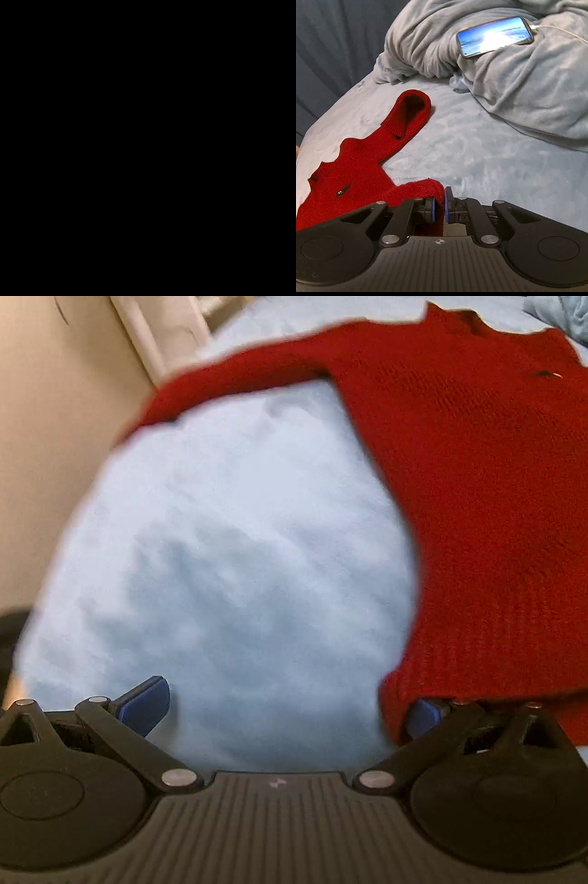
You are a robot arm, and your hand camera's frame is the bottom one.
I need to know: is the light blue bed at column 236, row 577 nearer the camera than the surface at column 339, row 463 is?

Yes

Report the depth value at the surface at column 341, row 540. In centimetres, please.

16.3 centimetres

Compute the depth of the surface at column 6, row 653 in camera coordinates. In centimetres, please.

31.7 centimetres

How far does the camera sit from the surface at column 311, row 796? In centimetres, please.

5.5 centimetres

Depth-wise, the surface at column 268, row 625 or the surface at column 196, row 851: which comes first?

The surface at column 196, row 851

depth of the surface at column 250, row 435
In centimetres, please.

22.9 centimetres

